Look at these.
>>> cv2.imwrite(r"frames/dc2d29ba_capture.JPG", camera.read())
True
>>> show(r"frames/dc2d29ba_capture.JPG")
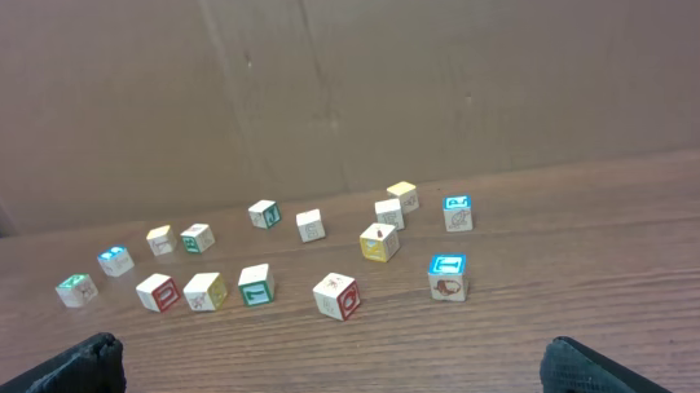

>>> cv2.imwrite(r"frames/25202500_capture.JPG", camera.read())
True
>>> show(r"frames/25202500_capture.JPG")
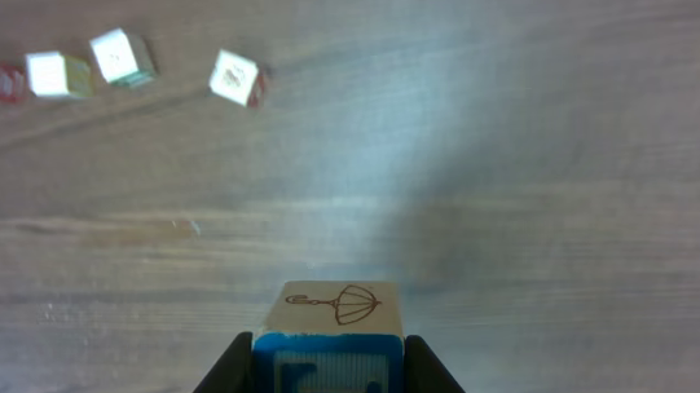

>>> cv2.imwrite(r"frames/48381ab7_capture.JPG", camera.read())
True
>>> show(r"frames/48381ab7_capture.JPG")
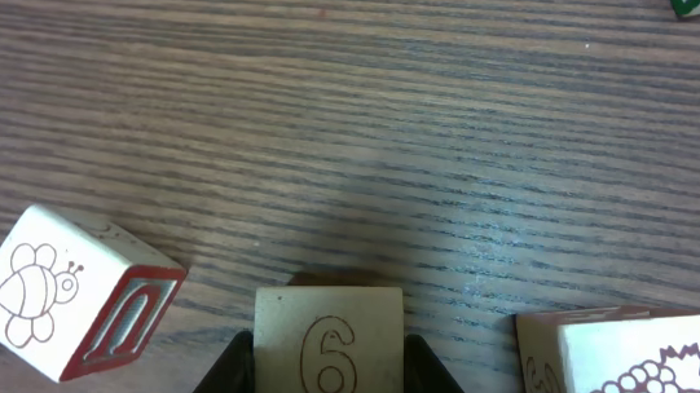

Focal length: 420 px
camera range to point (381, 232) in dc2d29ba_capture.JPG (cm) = 46.5
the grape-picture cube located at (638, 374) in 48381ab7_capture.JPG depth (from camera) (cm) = 7.9
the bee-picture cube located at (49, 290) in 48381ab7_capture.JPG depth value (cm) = 9.3
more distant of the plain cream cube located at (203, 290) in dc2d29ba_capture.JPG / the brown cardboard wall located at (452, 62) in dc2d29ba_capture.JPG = brown cardboard wall
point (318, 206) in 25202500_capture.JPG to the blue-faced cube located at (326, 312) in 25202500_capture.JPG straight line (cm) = 25.6
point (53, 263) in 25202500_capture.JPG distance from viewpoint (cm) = 38.5
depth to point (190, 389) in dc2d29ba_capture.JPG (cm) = 35.4
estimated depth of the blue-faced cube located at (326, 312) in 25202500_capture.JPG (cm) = 8.9
